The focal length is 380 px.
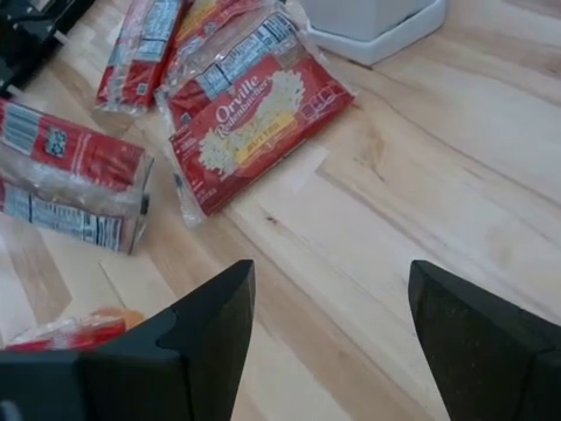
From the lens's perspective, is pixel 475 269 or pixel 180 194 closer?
pixel 475 269

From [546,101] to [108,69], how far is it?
46.0 centimetres

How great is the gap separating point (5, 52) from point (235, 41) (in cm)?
42.5

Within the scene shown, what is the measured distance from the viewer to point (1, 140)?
33.4 centimetres

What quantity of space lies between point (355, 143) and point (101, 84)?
1.128 ft

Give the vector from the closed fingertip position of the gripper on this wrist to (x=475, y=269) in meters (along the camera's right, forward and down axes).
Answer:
(0.105, 0.121, 0.017)

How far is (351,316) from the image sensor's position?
252mm

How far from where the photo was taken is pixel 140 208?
1.140ft

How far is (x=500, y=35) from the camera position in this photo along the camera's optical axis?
0.282 meters

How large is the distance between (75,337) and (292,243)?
161mm

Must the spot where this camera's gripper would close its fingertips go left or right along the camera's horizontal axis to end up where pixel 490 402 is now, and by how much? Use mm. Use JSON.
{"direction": "right", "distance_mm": 23}

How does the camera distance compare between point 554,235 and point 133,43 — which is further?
point 133,43

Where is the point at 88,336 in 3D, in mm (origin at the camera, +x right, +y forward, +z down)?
(-127, 255, 83)

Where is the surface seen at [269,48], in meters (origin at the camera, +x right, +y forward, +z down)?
(-0.010, 0.359, -0.152)

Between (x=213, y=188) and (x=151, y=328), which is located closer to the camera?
(x=151, y=328)

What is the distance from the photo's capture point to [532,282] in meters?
0.213

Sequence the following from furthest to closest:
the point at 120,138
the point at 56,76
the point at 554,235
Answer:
the point at 56,76 → the point at 120,138 → the point at 554,235

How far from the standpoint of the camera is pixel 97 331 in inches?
10.09

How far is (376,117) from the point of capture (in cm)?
30.2

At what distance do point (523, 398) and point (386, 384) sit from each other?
0.186 meters

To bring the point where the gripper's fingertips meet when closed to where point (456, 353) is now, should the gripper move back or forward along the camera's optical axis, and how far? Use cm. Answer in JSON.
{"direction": "back", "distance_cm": 2.9}

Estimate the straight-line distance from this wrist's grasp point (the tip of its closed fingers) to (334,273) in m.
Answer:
0.164

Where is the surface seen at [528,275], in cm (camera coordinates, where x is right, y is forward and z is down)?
(14.7, 21.6, 3.8)

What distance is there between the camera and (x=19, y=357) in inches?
1.40

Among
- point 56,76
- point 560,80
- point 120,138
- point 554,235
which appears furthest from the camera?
point 56,76

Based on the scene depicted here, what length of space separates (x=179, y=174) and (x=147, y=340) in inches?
12.45

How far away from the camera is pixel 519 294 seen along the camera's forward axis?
0.214 metres
